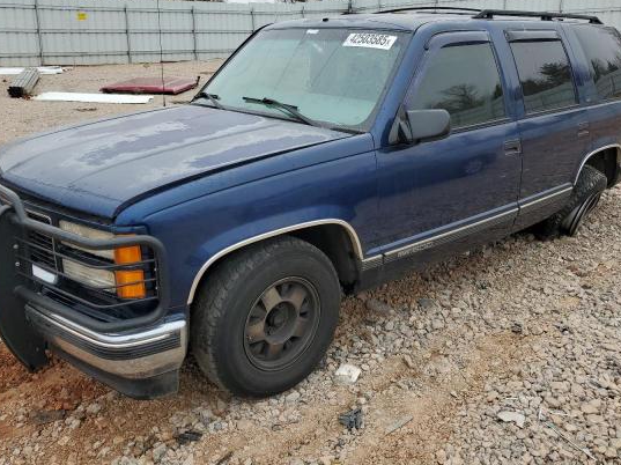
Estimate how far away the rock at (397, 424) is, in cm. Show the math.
Edges: (385, 431), (412, 416)
Physical size: about 15.4 cm
Size in pixels = sqrt((412 - 385)^2 + (431 - 416)^2) = 31 px
Focal length: about 580 px
Distance = focal length * physical size / size in pixels = 580 * 15.4 / 31 = 288.1 cm
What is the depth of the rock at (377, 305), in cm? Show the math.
Edges: (365, 300), (393, 314)
Physical size: about 21.2 cm
Size in pixels = sqrt((393 - 365)^2 + (314 - 300)^2) = 31 px
Distance = focal length * physical size / size in pixels = 580 * 21.2 / 31 = 396.6 cm
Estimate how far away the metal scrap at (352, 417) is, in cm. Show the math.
Edges: (338, 418), (363, 418)
Physical size: about 12.2 cm
Size in pixels = 363 - 338 = 25 px
Distance = focal length * physical size / size in pixels = 580 * 12.2 / 25 = 283.0 cm
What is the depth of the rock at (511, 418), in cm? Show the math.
Edges: (497, 413), (525, 421)
Physical size: about 14.1 cm
Size in pixels = sqrt((525 - 497)^2 + (421 - 413)^2) = 29 px
Distance = focal length * physical size / size in pixels = 580 * 14.1 / 29 = 282.0 cm
